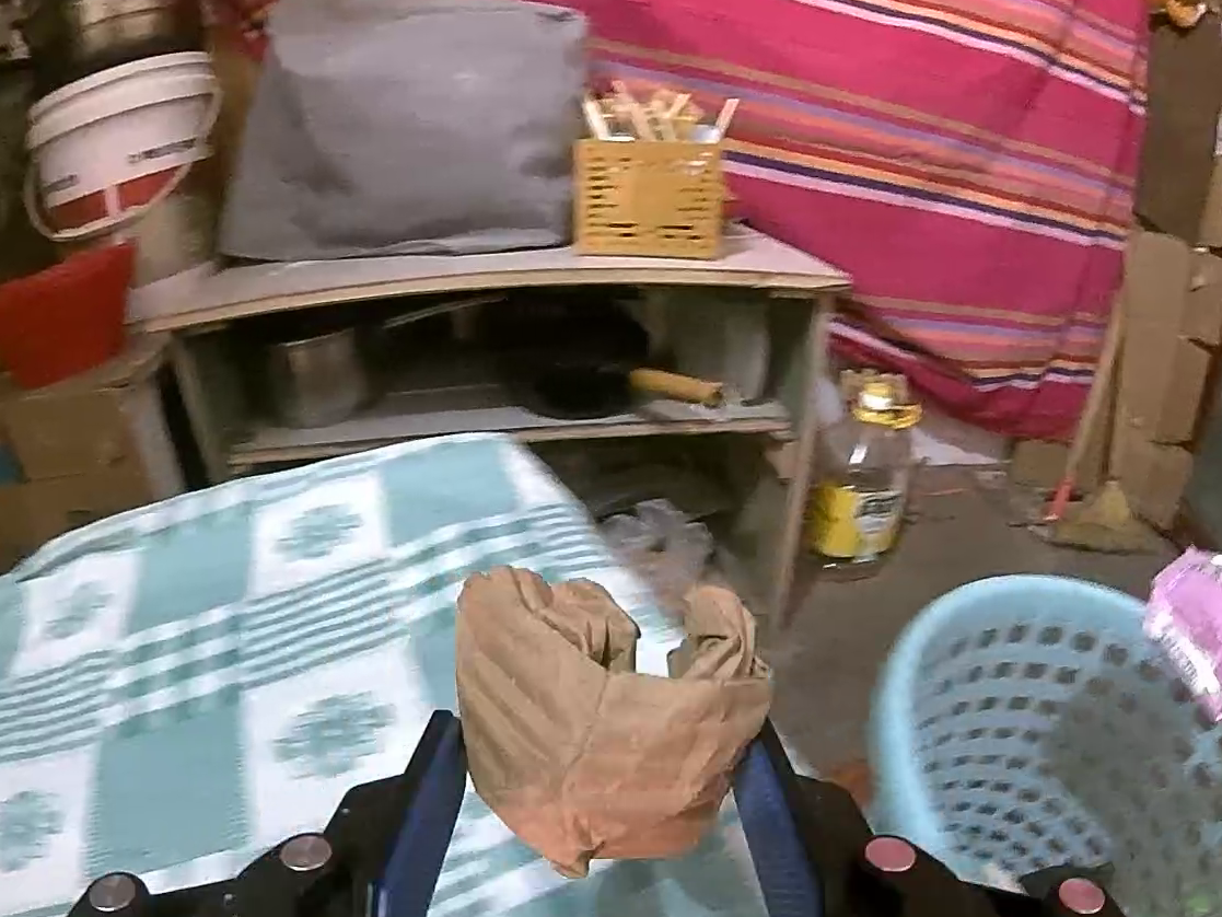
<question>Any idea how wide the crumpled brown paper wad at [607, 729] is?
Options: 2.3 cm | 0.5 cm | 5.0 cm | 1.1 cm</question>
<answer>5.0 cm</answer>
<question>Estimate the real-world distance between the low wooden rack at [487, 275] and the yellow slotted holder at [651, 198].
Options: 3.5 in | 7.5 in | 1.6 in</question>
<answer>7.5 in</answer>
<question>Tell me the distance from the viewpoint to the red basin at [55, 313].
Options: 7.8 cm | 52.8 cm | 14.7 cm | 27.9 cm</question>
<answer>52.8 cm</answer>
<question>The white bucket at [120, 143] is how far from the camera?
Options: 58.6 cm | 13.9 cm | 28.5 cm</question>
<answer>58.6 cm</answer>
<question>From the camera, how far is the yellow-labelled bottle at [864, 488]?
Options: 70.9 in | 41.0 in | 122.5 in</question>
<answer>41.0 in</answer>
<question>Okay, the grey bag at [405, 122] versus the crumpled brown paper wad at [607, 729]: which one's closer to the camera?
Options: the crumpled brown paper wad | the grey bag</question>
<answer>the crumpled brown paper wad</answer>
